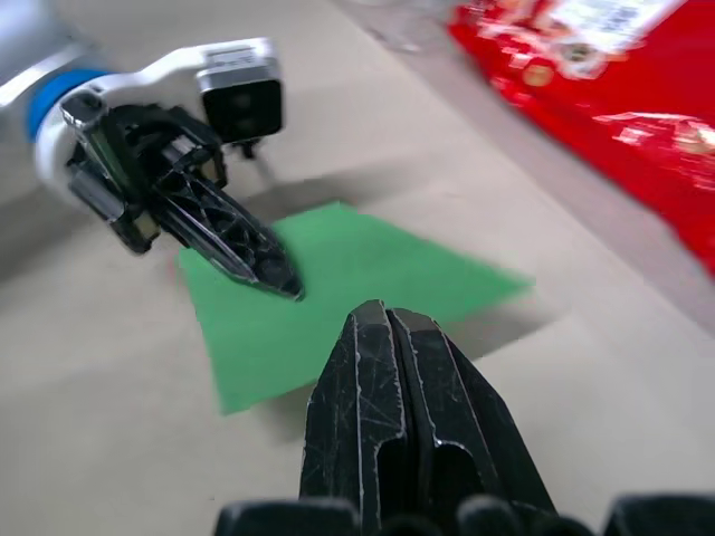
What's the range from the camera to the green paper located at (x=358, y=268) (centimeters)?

18.6cm

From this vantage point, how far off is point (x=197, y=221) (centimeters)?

17.4cm

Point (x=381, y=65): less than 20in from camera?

yes

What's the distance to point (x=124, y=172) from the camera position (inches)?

6.2in

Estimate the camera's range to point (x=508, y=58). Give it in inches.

12.1in

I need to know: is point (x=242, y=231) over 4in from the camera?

yes

